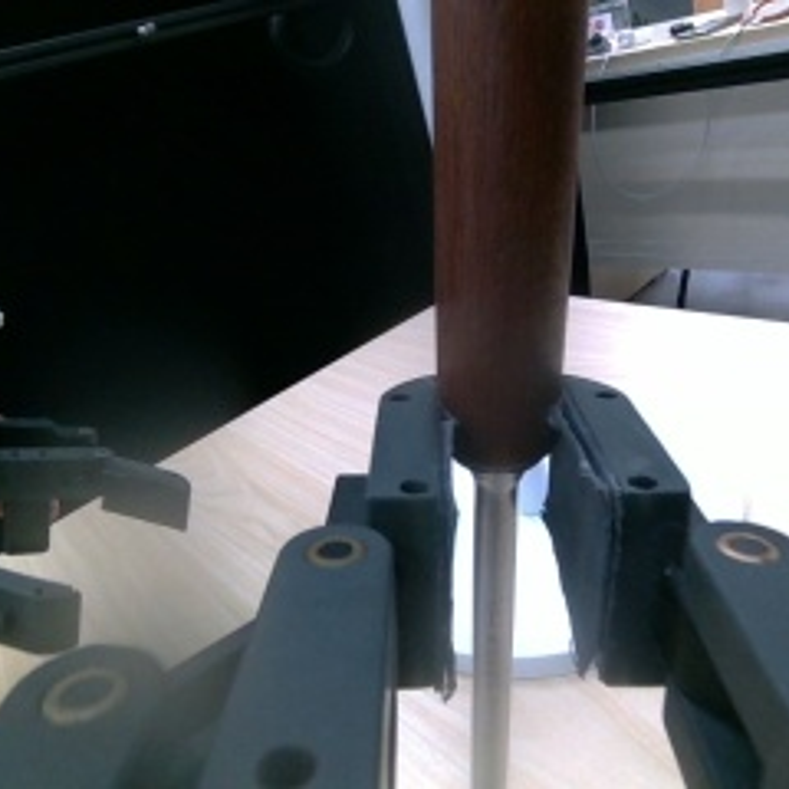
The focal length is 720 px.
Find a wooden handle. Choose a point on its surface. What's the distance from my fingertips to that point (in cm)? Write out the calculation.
Where the fingertips would meet: at (489, 435), depth: about 11.2 cm
Wooden handle: at (507, 353), depth: about 7.7 cm
Ahead = object depth - fingertip depth = 7.7 - 11.2 = -3.5 cm
Right of the fingertips: about -0.1 cm
Down from the fingertips: about -1.1 cm
Total distance = sqrt(ahead^2 + right^2 + down^2) = sqrt((-3.5)^2 + (-0.1)^2 + (-1.1)^2) = 3.7 cm
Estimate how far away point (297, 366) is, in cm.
120.4
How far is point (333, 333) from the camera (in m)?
1.24
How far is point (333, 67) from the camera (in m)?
1.16
